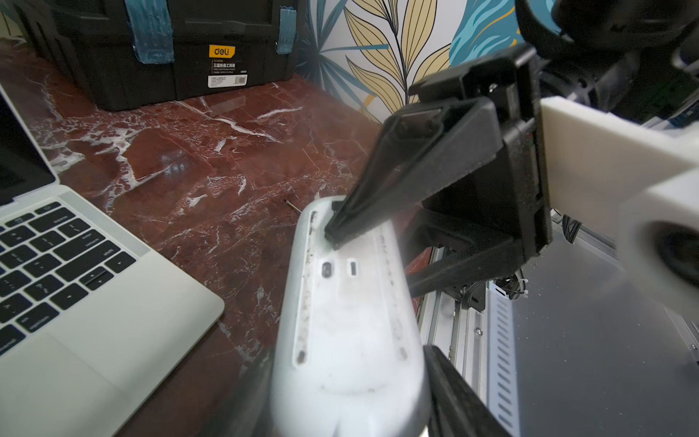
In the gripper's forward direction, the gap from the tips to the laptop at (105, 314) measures 3.2 in.
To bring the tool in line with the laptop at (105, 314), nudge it left.
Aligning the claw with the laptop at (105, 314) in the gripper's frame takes 7.8 in left and 2.7 in down.
